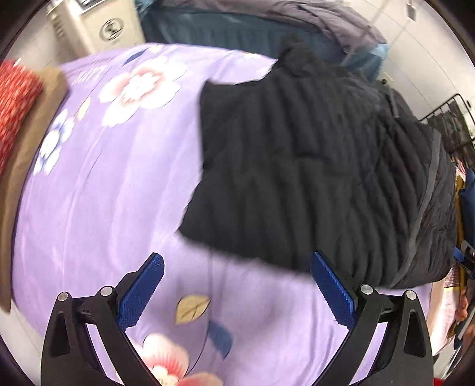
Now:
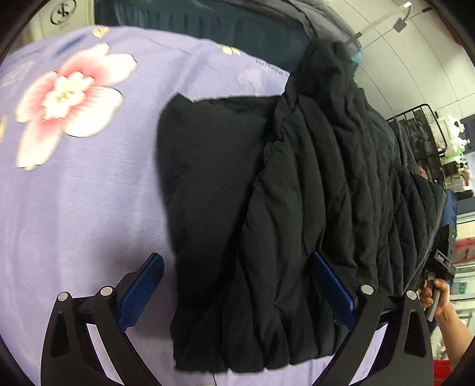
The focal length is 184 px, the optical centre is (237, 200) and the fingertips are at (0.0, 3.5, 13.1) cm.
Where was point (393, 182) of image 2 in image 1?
[375, 126]
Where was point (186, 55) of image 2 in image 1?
[219, 61]
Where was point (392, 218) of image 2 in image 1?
[376, 153]
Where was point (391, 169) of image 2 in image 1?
[372, 116]
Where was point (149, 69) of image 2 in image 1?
[195, 71]
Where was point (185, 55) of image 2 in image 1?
[218, 61]
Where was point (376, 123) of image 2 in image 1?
[357, 85]
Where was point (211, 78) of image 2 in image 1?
[235, 73]
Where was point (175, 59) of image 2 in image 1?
[212, 64]
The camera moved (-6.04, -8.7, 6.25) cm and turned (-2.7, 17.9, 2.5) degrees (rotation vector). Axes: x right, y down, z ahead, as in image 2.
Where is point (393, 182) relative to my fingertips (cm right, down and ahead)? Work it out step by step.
Same point in image 1: (375, 126)
Lens distortion: too large to triangulate
Depth ≈ 14.1 cm
Right of the camera ≈ 16.6 cm
Down from the camera ≈ -1.9 cm
From the fingertips = (right, down, depth) − fingertips = (16.6, -1.9, 14.1) − (0.0, 3.5, 13.1) = (16.6, -5.4, 1.0) cm
Would closing now pinch that exact spot? no
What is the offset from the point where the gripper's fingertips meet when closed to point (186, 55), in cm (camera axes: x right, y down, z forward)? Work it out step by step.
Same point in image 1: (219, 61)
Lens distortion: too large to triangulate
Depth ≈ 16.9 cm
Right of the camera ≈ -6.3 cm
Down from the camera ≈ -18.1 cm
From the fingertips = (right, down, depth) − fingertips = (-6.3, -18.1, 16.9) − (0.0, 3.5, 13.1) = (-6.3, -21.6, 3.8) cm
Would closing now pinch that exact spot? no
